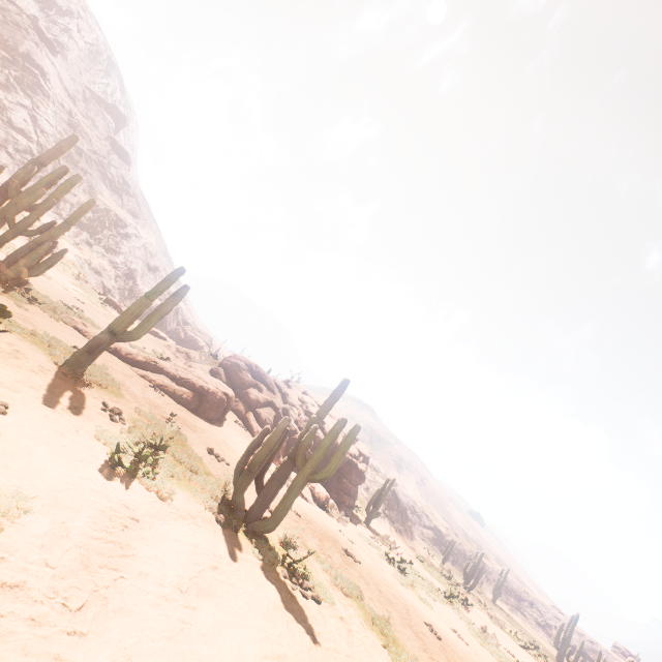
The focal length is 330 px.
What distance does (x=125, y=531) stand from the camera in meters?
4.11

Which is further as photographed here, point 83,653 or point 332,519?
point 332,519

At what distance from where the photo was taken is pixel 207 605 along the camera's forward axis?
12.9 feet

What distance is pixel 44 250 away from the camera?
10.7 meters

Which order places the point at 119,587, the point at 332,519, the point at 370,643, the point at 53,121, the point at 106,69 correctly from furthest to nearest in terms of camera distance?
1. the point at 106,69
2. the point at 53,121
3. the point at 332,519
4. the point at 370,643
5. the point at 119,587

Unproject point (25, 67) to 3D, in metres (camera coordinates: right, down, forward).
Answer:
(-34.98, -30.12, 37.88)

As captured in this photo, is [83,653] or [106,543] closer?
[83,653]

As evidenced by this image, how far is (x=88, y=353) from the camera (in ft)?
25.2

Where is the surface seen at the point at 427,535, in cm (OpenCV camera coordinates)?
(1555, 3285, 5322)

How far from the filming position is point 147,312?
136ft

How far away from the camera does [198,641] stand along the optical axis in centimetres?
334

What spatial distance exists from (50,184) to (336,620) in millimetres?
16257

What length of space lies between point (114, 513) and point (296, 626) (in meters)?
3.11

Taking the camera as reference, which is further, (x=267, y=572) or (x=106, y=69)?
(x=106, y=69)

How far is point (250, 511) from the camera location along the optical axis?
23.4 feet

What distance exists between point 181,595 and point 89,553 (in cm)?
114

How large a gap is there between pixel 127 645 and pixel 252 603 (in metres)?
2.35

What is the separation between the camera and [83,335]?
1200 centimetres

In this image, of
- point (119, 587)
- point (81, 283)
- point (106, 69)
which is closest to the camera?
point (119, 587)

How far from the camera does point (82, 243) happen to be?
36.3 meters

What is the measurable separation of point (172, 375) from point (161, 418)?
479cm

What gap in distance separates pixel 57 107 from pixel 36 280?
1611 inches

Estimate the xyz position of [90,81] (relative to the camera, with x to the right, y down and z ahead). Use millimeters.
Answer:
(-43639, -45328, 60062)
